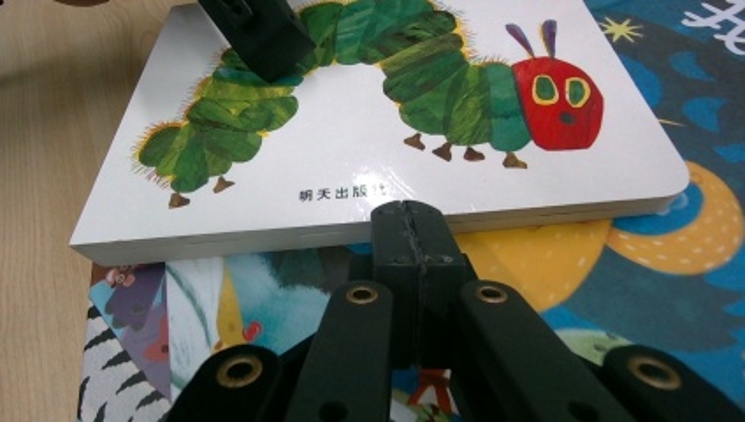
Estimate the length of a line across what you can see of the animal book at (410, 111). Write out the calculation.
True span ≈ 16.3 cm
Edges: (114, 138), (638, 91)
Span in the image = √((638 − 114)² + (138 − 91)²) = 526 px
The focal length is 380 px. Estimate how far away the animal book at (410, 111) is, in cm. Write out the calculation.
Depth = focal length × true span / span in the image = 380 × 16.3 / 526 = 11.8 cm
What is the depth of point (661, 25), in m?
0.15
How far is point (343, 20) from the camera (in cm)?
15.7
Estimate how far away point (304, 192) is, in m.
0.10
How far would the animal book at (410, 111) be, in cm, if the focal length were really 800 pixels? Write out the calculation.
Depth = focal length × true span / span in the image = 800 × 16.3 / 526 = 24.8 cm
